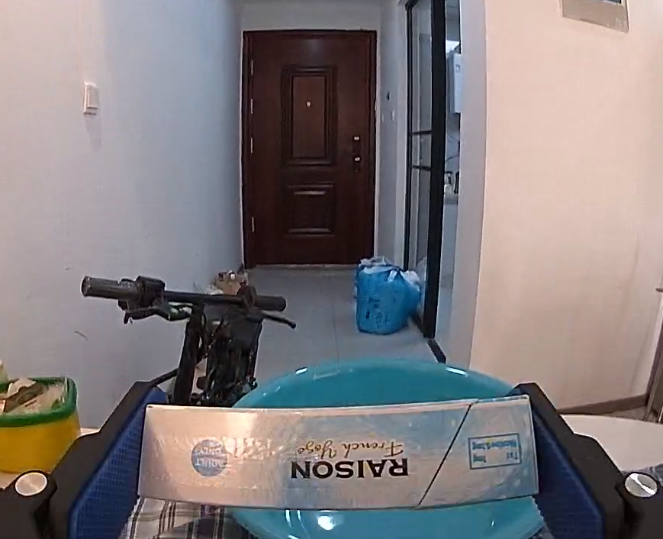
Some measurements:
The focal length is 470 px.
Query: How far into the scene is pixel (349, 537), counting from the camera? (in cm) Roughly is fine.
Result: about 41cm
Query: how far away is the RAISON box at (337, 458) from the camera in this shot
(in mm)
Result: about 92mm
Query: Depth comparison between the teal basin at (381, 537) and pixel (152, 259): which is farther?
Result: pixel (152, 259)
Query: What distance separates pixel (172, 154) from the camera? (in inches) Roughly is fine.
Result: about 82in
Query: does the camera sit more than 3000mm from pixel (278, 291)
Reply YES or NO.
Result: YES
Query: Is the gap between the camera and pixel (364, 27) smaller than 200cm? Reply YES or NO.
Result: NO
